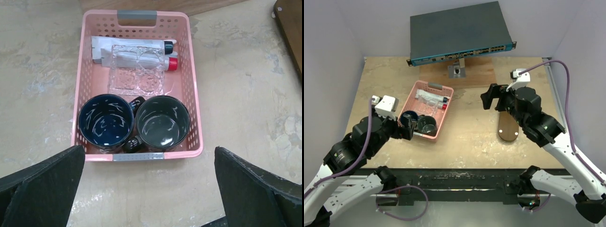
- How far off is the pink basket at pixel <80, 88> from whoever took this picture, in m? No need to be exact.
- 0.38 metres
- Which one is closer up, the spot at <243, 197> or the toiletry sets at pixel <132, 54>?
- the spot at <243, 197>
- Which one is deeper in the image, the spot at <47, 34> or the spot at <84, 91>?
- the spot at <47, 34>
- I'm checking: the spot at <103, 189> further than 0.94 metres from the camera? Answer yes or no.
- no
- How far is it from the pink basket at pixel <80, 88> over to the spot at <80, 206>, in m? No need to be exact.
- 0.21 metres
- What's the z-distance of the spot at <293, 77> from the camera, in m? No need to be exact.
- 0.50 metres
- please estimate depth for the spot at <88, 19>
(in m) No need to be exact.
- 0.44 metres
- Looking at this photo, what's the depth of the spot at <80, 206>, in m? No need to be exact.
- 0.39 metres
